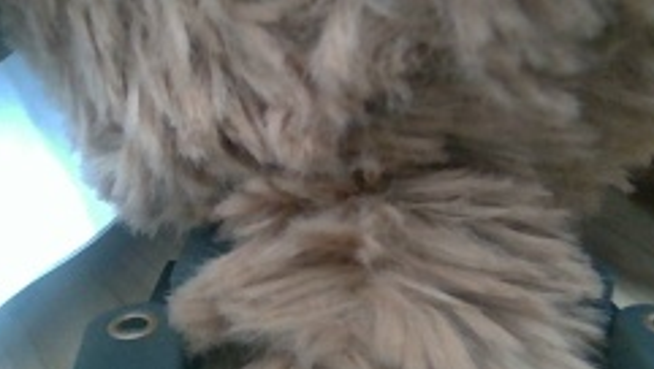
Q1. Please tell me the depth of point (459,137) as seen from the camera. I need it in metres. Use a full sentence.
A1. Along the camera's viewing axis, point (459,137) is 0.076 metres out.

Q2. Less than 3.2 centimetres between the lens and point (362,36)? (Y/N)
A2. N

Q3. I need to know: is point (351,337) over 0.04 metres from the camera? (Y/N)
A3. Y

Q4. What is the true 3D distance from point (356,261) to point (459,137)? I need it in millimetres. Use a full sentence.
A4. The distance separating point (356,261) and point (459,137) is roughly 21 millimetres.

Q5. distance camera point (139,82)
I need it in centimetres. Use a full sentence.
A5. In camera coordinates, point (139,82) has a depth of 7.9 centimetres.

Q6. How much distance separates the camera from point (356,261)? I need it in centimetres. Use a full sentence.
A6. In camera coordinates, point (356,261) has a depth of 7.4 centimetres.

